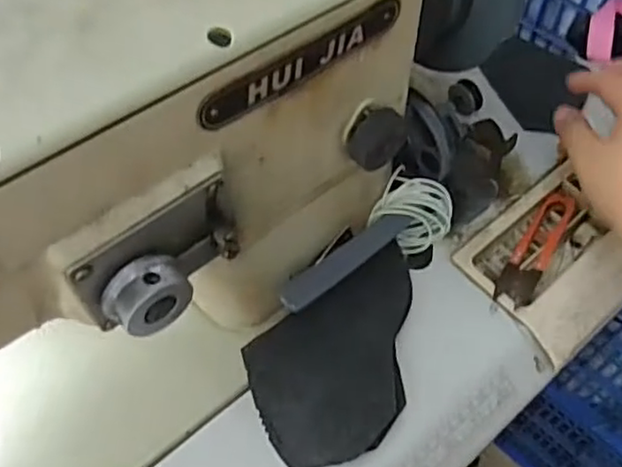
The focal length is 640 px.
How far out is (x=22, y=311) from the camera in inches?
11.59

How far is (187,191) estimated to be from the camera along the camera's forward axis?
0.938 ft

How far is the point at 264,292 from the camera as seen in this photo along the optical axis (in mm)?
413

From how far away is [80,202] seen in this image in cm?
25.3

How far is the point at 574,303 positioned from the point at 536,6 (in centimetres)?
80.9

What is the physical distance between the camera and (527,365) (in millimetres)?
429

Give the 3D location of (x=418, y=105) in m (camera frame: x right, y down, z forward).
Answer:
(0.071, -0.084, 0.424)

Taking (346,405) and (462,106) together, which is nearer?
(346,405)

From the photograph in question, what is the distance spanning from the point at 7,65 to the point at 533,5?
1.044 metres

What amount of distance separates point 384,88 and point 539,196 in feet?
0.643

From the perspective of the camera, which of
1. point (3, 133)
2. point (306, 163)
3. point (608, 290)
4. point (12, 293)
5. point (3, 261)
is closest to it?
point (3, 133)

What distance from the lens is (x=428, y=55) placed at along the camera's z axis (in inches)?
15.18

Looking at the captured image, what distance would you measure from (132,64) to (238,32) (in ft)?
0.141

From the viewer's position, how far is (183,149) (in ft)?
0.892

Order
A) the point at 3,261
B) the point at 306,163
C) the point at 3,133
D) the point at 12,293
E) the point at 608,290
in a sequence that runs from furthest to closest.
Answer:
the point at 608,290
the point at 306,163
the point at 12,293
the point at 3,261
the point at 3,133

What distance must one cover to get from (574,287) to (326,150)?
8.55 inches

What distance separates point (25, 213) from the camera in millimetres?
240

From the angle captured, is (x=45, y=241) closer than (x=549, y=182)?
Yes

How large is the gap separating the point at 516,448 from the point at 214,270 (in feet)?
2.692

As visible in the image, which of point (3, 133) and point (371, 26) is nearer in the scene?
point (3, 133)

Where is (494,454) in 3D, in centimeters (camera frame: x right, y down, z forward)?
(30.4, 36.5, 105.0)

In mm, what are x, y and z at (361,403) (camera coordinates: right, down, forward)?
(31, 104, 390)

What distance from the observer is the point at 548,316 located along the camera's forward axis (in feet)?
1.410
